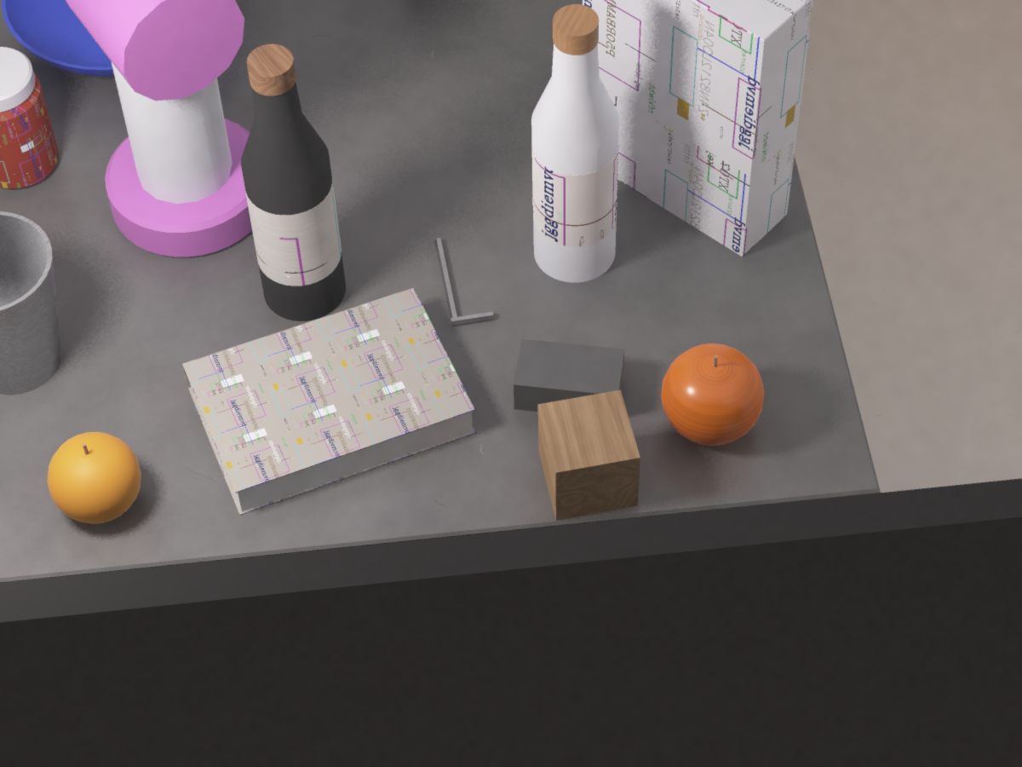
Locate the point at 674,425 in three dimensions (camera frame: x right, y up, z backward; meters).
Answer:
(0.110, -0.029, -1.458)

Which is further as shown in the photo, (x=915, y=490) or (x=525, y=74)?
(x=525, y=74)

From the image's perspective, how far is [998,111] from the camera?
9.051 feet

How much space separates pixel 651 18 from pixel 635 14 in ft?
0.05

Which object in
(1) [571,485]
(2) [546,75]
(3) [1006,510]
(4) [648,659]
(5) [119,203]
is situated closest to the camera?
(3) [1006,510]

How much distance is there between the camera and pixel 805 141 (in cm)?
273.3

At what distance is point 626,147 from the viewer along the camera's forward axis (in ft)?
5.22

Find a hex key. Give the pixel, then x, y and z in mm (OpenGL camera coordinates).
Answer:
(450,291), at (-43, 66, -1558)

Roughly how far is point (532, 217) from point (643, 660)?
2.131 feet

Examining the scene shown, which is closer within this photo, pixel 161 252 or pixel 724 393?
pixel 724 393

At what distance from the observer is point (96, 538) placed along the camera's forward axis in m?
1.44

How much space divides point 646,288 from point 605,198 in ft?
0.29

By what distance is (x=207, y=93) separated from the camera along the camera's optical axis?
151.1 centimetres

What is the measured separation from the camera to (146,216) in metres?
1.57

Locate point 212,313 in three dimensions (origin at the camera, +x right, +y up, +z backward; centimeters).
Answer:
(-21.6, 5.1, -155.7)

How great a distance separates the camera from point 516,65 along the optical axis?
1.70 metres

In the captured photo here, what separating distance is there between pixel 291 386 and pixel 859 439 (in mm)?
392

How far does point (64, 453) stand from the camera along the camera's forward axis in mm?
1420
